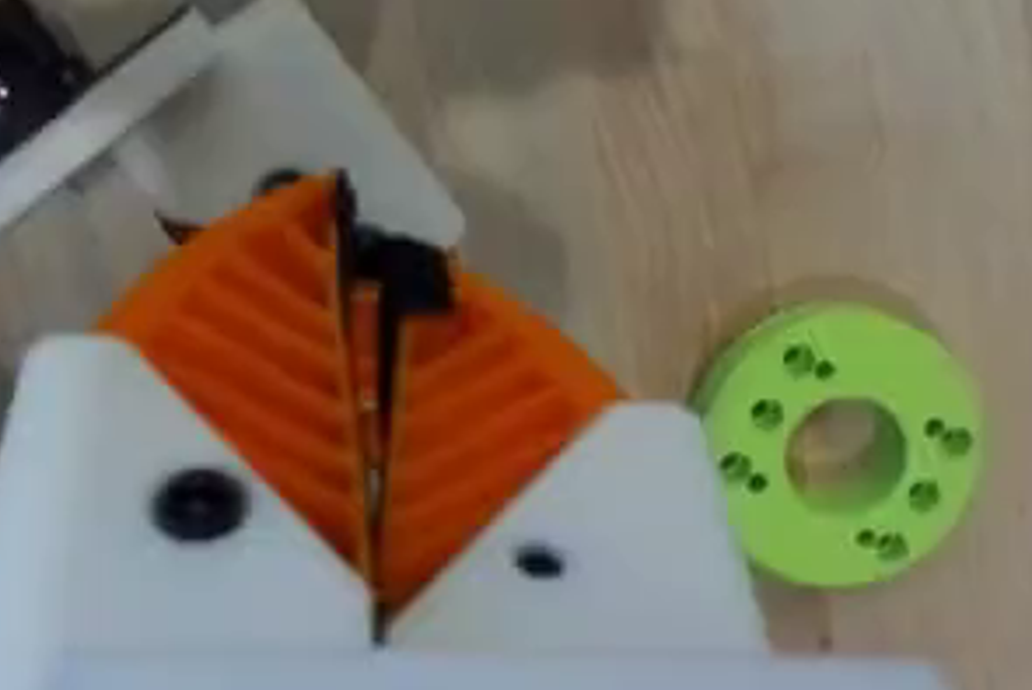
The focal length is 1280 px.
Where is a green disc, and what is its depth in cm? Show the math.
Location: (837, 366)
Edges: (806, 307), (890, 575)
Apparent span = √((890 − 806)² + (575 − 307)²) = 281 px
True span ≈ 9.0 cm
Distance = focal length × true span ÷ apparent span = 1280 × 9.0 ÷ 281 = 41.0 cm
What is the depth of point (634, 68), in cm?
38.7
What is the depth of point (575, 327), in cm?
39.8
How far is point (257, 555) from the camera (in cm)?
13.2
